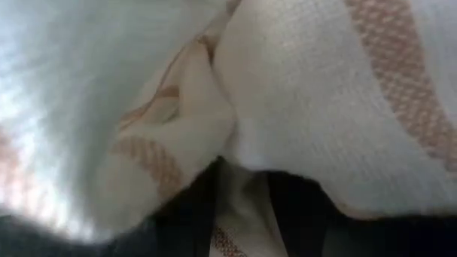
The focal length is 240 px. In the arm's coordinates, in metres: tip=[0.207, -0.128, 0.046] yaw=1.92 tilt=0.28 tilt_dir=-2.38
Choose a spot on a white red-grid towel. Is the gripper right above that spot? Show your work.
White red-grid towel: at (238, 204)
Going straight down, the gripper lands at: (240, 166)
Error right in the image ≈ -0.001 m
Error up in the image ≈ -0.010 m
Image right, in the arm's axes = (cos(yaw), sin(yaw)) = (cos(1.92), sin(1.92)) = (-0.342, 0.940)
Image up, in the arm's axes = (-sin(yaw), cos(yaw)) = (-0.940, -0.342)
Move = error right × image right + error up × image up = -0.001 × (-0.342, 0.940) + (-0.010) × (-0.940, -0.342) = (0.010, 0.002) m
New position = tip + move = (0.207, -0.128) + (0.010, 0.002) = (0.217, -0.126) m
Distance to move = √(0.010² + 0.002²) = 0.010 m
Lined up (within 0.02 m)? 0.010 < 0.02, so yes
